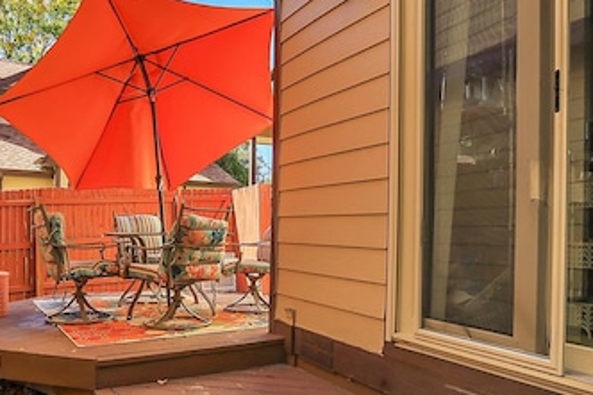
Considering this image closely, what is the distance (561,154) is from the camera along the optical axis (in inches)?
75.5

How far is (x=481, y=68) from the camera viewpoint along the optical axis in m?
2.33

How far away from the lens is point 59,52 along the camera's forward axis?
407cm

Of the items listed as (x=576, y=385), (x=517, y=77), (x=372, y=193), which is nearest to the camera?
(x=576, y=385)

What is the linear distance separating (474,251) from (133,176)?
387cm

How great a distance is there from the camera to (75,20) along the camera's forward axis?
13.0 ft

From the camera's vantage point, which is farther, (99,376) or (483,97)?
(99,376)

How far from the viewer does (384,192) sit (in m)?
2.66

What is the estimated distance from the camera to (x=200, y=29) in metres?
4.59

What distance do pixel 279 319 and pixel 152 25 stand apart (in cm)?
263

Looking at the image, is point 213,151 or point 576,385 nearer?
point 576,385

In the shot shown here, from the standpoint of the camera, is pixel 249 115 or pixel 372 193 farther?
pixel 249 115

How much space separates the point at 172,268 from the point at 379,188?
1918 mm

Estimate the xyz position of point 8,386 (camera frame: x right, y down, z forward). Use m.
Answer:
(-2.08, 1.37, 3.52)

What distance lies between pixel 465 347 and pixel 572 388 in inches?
18.3

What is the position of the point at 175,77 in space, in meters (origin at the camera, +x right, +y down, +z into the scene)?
(-1.21, -1.17, 5.20)

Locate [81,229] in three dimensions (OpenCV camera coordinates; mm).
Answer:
(-3178, 487, 7433)

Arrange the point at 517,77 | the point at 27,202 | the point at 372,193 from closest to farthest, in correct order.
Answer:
the point at 517,77
the point at 372,193
the point at 27,202

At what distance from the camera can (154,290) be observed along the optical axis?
20.5 ft

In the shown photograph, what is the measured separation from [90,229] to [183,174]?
9.29 ft

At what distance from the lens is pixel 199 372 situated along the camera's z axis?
3.13 meters

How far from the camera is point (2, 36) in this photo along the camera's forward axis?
1703 cm

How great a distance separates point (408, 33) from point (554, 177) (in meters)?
1.09
